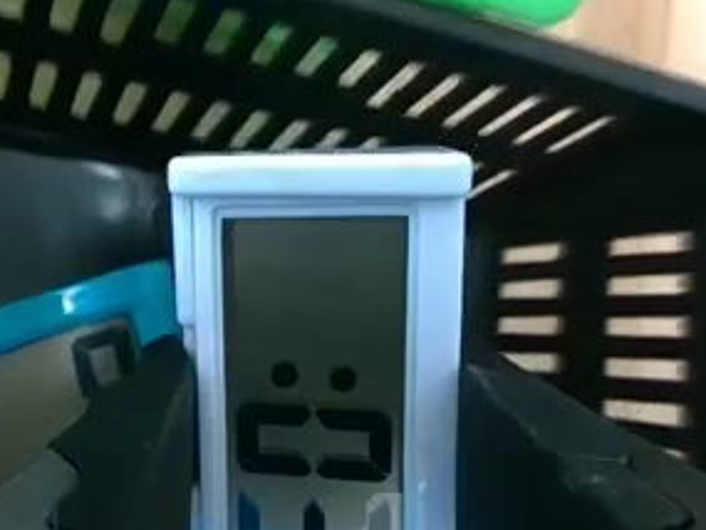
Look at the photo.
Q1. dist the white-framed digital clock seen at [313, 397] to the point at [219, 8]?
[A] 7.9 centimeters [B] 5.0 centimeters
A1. B

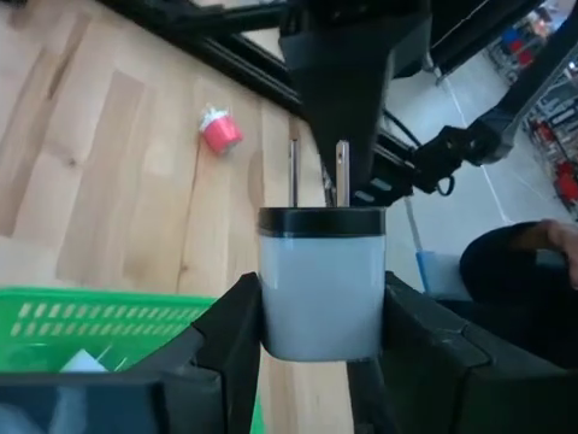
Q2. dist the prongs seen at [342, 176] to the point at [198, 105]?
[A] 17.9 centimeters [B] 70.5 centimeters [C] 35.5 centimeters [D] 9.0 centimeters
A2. C

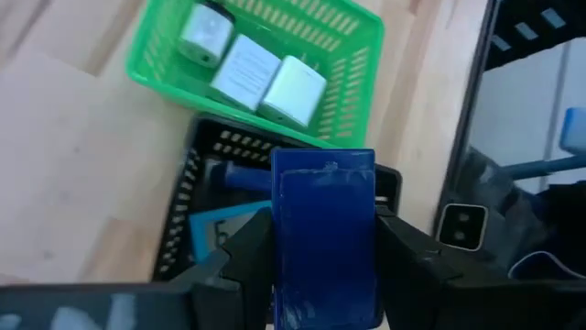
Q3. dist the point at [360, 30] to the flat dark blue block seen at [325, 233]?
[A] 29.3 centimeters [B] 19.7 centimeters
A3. B

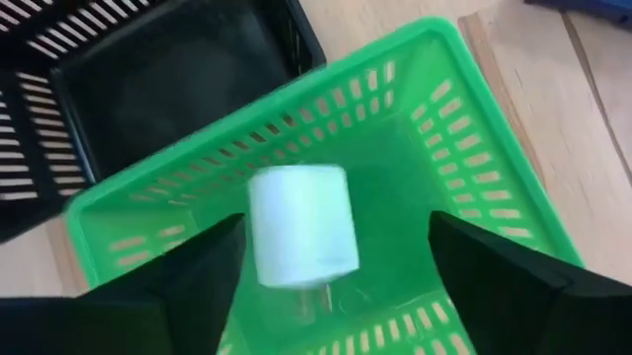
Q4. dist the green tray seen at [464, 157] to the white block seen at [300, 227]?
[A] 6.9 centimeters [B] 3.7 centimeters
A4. A

